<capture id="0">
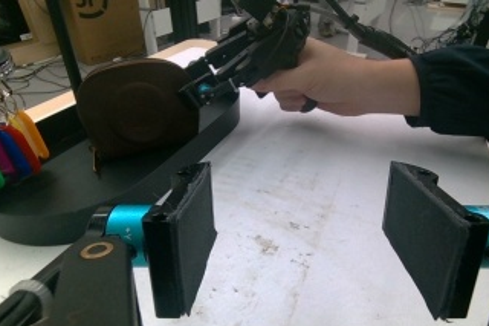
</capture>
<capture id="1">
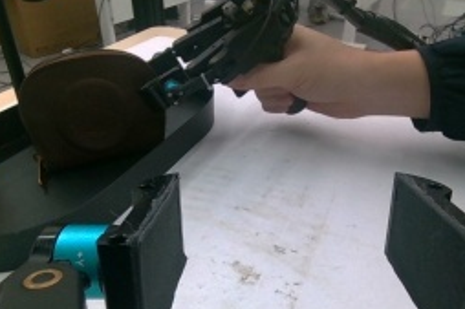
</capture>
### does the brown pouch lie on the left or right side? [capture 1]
Left

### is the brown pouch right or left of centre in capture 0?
Left

